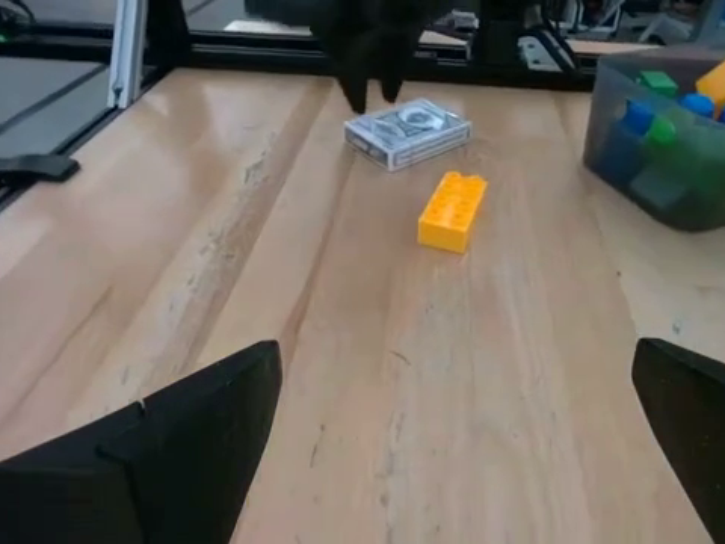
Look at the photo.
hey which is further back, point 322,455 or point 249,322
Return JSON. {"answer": "point 249,322"}
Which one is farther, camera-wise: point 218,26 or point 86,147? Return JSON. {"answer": "point 218,26"}
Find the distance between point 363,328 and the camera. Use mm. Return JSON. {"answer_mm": 271}
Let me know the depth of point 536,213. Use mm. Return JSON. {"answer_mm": 348}
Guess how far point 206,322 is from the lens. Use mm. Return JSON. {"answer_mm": 278}
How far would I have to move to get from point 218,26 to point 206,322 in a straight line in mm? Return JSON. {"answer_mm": 467}
